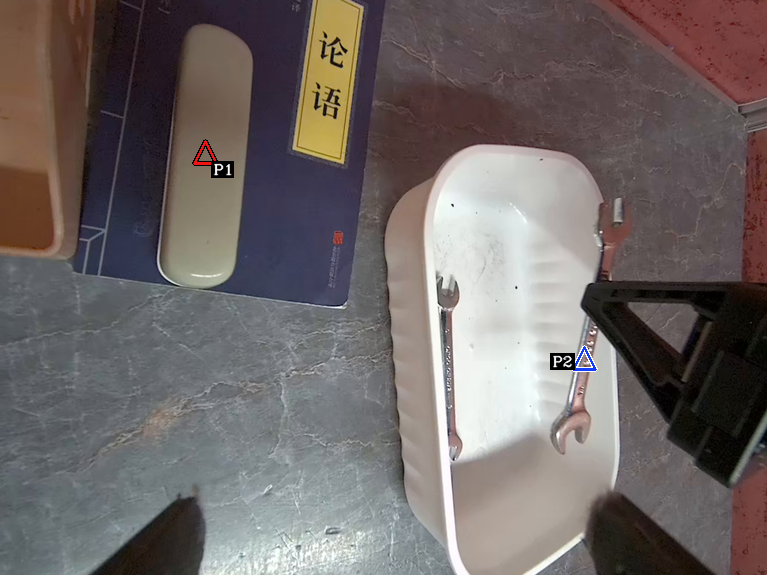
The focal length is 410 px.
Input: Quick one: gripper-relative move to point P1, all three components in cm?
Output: 8.0 to the left, 5.8 up, 11.2 forward
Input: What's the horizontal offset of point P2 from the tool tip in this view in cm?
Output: 12.4 to the right
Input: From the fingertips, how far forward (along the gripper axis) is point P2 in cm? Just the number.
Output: 15.7
